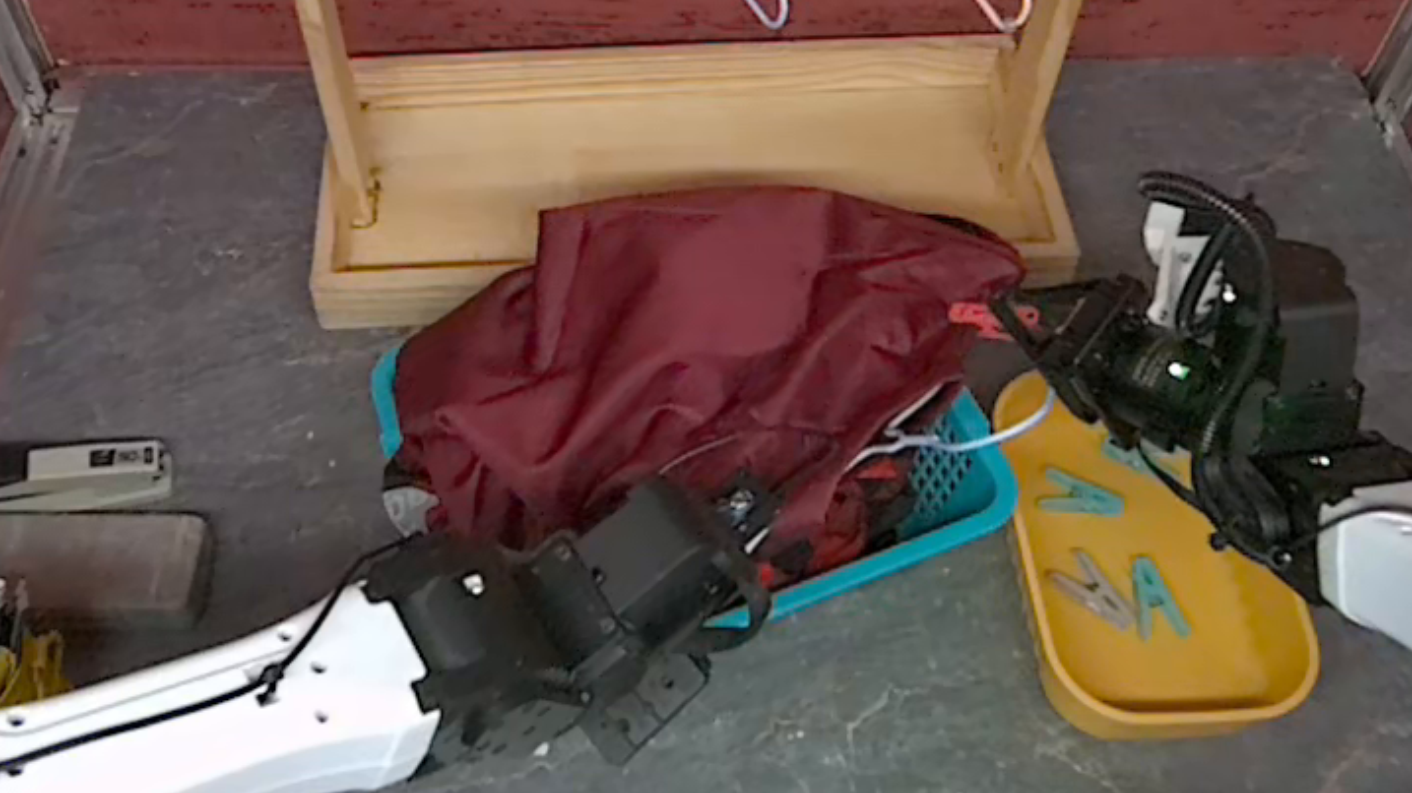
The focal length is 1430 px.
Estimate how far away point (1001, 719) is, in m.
0.891
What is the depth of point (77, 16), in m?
1.216
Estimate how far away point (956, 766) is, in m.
0.871
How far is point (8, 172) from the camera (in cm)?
123.1
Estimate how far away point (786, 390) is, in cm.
82.3
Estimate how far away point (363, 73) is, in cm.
117.3
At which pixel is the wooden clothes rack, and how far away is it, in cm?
(416, 158), 117.9 cm
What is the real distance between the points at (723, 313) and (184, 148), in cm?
55.0
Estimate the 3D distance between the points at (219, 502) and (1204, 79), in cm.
88.1
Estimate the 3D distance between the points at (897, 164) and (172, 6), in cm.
63.3
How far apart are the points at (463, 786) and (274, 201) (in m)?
0.494
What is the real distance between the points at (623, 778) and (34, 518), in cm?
42.0
